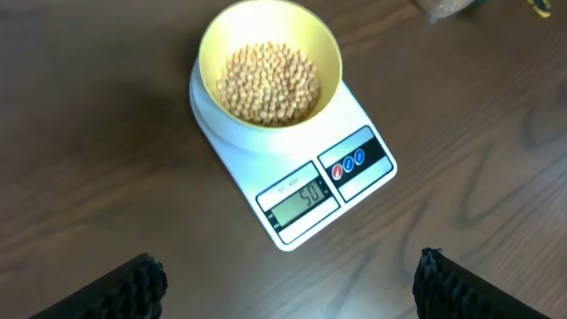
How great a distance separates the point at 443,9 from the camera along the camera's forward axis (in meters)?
0.371

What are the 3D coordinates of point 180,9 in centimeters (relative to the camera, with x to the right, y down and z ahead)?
(-11.6, -16.8, 35.1)

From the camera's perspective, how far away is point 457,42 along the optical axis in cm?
39.3

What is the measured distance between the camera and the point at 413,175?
1.119ft

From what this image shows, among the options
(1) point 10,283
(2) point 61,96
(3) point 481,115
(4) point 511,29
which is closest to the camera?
(1) point 10,283

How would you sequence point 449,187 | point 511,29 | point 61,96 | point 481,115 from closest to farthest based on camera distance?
point 61,96
point 449,187
point 481,115
point 511,29

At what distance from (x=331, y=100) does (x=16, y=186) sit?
29.5 cm

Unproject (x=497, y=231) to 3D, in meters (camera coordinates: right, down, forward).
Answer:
(0.242, 0.082, 0.338)

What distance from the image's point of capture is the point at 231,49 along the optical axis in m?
0.291

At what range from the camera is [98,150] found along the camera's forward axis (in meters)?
0.304

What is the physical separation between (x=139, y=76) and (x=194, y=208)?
150mm

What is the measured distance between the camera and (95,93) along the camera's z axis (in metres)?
0.316

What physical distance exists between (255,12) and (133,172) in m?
0.189

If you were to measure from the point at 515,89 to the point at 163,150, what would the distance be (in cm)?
43.4

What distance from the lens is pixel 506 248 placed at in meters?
0.335

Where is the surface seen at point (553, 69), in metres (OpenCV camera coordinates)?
(0.365, -0.121, 0.405)

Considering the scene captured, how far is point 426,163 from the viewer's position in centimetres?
34.7

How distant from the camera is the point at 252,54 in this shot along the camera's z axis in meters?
0.297

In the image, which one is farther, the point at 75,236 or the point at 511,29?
the point at 511,29

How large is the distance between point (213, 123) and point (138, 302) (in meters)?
0.210

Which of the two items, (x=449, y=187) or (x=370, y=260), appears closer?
(x=370, y=260)

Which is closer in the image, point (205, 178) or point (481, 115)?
point (205, 178)

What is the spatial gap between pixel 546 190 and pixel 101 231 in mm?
492
